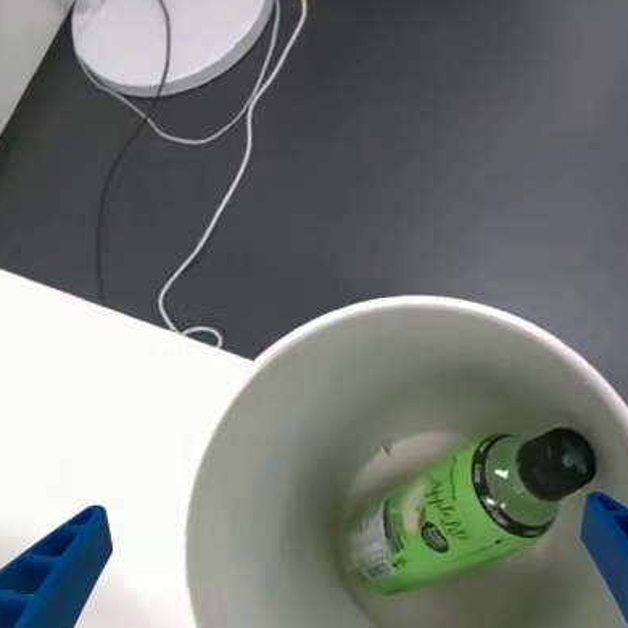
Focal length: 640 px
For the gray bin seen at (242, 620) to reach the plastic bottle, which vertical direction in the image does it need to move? Up.
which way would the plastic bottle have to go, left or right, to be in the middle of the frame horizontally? Left.
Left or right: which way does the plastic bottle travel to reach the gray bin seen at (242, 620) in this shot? Left.
